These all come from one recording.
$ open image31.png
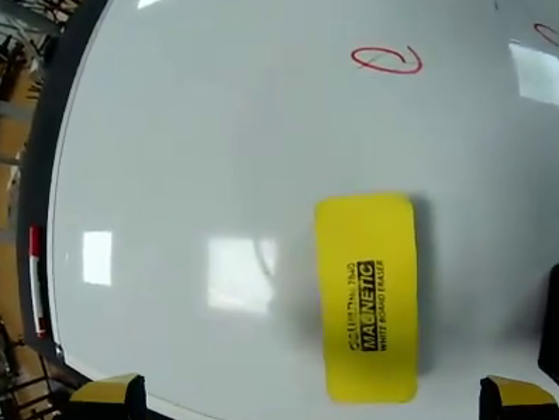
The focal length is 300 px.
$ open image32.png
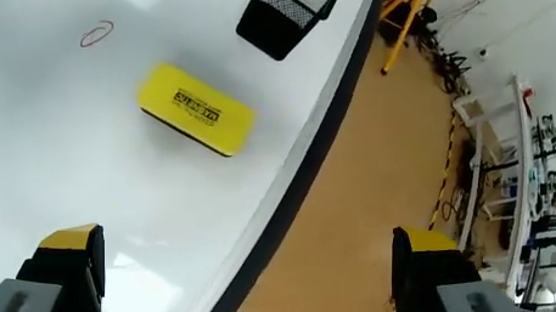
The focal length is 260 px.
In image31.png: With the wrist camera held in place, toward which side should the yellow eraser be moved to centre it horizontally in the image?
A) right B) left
B

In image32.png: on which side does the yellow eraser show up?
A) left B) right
A

